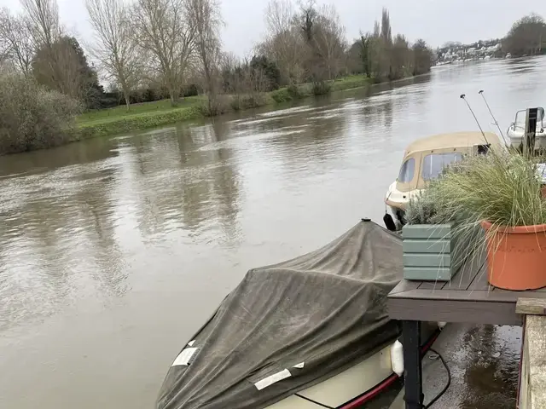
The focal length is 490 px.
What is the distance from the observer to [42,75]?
5169 centimetres

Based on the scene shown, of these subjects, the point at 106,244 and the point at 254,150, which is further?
the point at 254,150

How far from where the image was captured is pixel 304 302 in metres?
5.31

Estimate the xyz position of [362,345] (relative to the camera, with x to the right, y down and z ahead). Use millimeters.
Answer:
(916, 1451, 5012)

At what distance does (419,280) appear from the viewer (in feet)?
14.0

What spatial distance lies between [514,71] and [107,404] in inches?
2784

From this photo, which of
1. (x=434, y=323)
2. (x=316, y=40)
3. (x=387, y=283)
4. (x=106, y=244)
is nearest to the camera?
(x=387, y=283)

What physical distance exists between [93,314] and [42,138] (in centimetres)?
3254

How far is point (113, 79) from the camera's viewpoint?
5556cm

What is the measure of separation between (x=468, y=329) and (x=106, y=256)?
8.72 metres

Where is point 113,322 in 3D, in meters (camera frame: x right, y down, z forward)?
(-2.87, 2.12, 8.74)

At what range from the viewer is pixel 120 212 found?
1636 centimetres

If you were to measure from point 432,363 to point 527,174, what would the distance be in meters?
3.14

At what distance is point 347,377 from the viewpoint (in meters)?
5.00

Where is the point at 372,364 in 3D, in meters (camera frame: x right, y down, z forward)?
(1.06, 1.70, 5.19)

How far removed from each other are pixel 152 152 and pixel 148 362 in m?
24.4

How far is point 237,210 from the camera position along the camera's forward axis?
14.9 meters

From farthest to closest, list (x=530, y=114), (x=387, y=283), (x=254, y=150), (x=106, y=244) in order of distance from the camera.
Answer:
(x=254, y=150), (x=106, y=244), (x=530, y=114), (x=387, y=283)

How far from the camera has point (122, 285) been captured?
1030 centimetres

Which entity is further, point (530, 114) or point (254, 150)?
point (254, 150)

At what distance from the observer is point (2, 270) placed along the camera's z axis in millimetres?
12031

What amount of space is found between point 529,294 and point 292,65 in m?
63.9

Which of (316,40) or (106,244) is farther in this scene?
(316,40)
